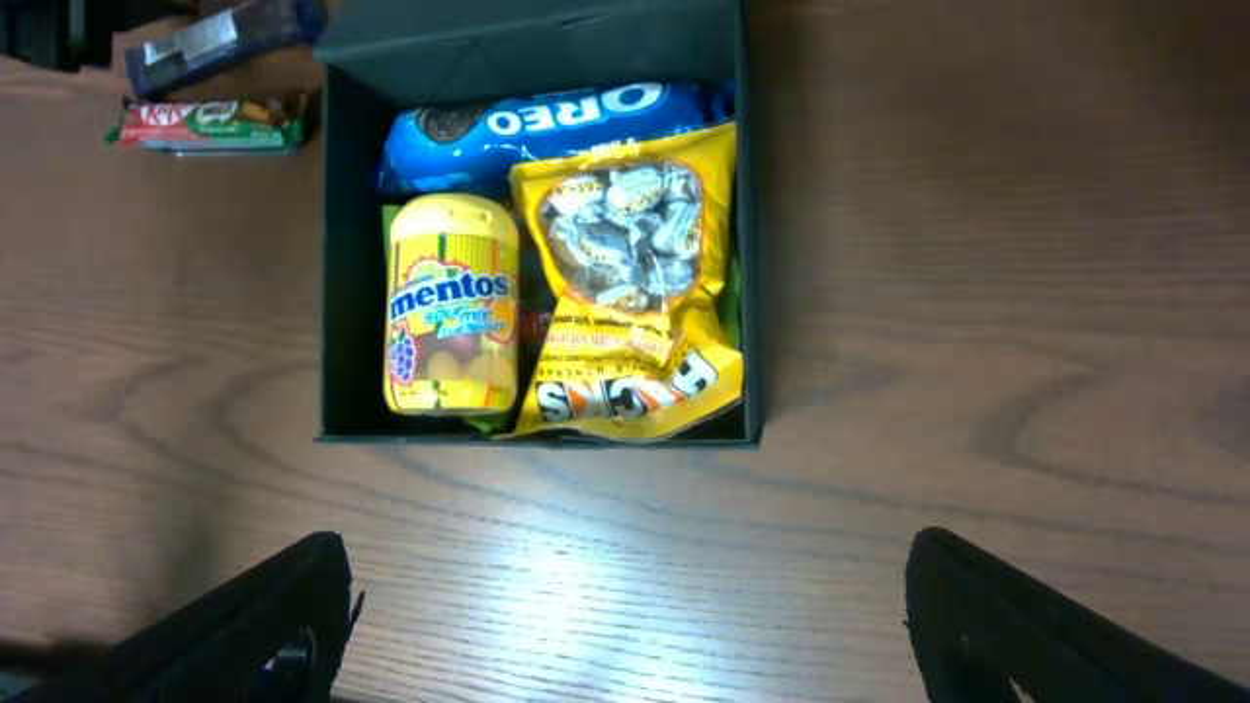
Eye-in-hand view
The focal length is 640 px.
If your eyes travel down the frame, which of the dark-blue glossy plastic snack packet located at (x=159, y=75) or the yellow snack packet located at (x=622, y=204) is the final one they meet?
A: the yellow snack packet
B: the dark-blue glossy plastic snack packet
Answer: A
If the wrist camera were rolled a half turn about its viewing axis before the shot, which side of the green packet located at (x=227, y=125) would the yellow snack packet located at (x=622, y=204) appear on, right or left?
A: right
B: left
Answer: B
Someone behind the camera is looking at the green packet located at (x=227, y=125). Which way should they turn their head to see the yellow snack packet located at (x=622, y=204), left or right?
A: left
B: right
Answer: B
